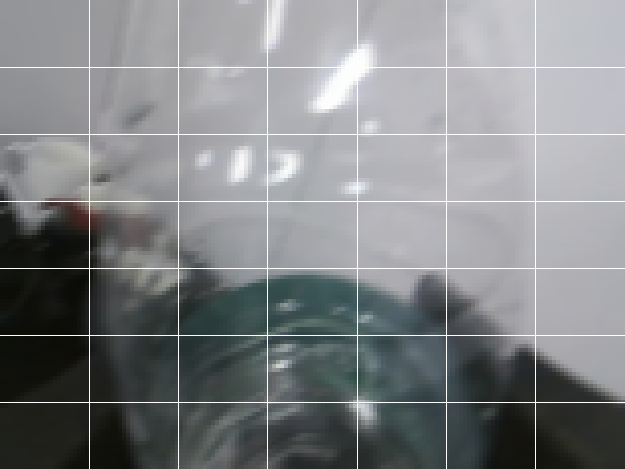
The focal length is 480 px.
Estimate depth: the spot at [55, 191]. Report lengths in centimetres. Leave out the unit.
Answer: 52.2
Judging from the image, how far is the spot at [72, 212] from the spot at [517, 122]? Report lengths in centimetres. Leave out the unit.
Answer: 42.4
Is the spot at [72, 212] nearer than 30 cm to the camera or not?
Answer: nope
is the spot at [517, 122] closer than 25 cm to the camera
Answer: nope
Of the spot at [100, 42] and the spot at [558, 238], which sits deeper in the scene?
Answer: spot at [100, 42]
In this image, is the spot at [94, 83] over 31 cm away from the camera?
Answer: yep
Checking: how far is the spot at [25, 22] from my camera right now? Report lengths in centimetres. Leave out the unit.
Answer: 57.0
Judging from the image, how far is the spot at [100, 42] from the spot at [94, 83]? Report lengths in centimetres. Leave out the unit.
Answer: 5.2
